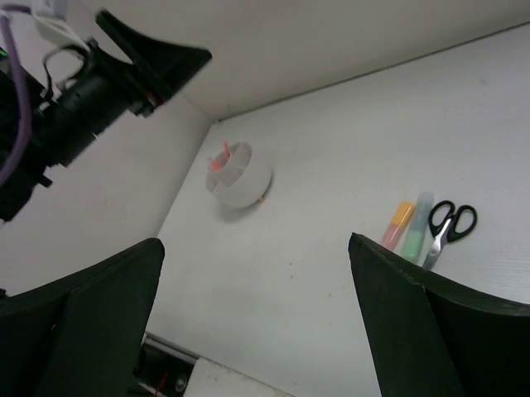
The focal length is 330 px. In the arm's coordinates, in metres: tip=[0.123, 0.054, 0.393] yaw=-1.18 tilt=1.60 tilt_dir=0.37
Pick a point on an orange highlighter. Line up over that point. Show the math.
Orange highlighter: pixel (403, 214)
Going straight down, the gripper lands at: (460, 391)
Offset right in the image ≈ 0.009 m, after correcting for the viewing angle (in raw pixels, the point is left of the landing spot)
Offset up in the image ≈ 0.246 m
Image right, in the arm's axes = (cos(yaw), sin(yaw)) = (cos(-1.18), sin(-1.18)) = (0.381, -0.925)
Image up, in the arm's axes = (-sin(yaw), cos(yaw)) = (0.925, 0.381)
Move = offset right × image right + offset up × image up = 0.009 × (0.381, -0.925) + 0.246 × (0.925, 0.381) = (0.231, 0.085) m
New position = tip + move = (0.123, 0.054) + (0.231, 0.085) = (0.354, 0.139) m
Length of the move = √(0.231² + 0.085²) = 0.246 m
Already lined up (within 0.02 m)? 0.246 ≥ 0.02, so no
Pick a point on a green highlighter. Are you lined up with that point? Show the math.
Green highlighter: pixel (411, 252)
Going straight down, the gripper lands at: (460, 391)
Offset right in the image ≈ 0.001 m
Offset up in the image ≈ 0.178 m
Image right, in the arm's axes = (cos(yaw), sin(yaw)) = (cos(-1.18), sin(-1.18)) = (0.381, -0.925)
Image up, in the arm's axes = (-sin(yaw), cos(yaw)) = (0.925, 0.381)
Move = offset right × image right + offset up × image up = 0.001 × (0.381, -0.925) + 0.178 × (0.925, 0.381) = (0.165, 0.067) m
New position = tip + move = (0.123, 0.054) + (0.165, 0.067) = (0.288, 0.121) m
Length of the move = √(0.165² + 0.067²) = 0.178 m
Lined up (within 0.02 m)? 0.178 ≥ 0.02, so no
